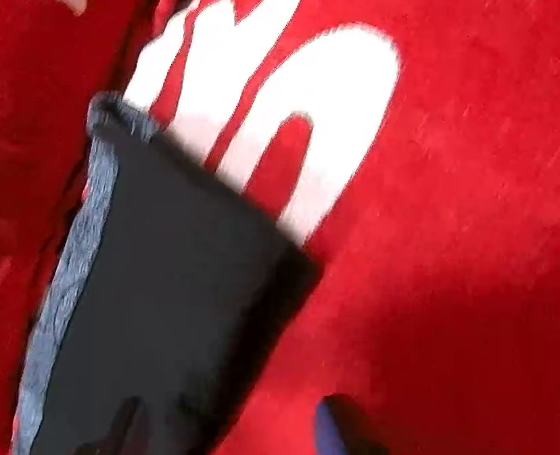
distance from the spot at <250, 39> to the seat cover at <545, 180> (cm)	12.9
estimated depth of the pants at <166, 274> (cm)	16.1
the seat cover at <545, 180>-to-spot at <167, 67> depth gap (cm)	12.2
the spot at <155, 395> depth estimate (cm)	16.2
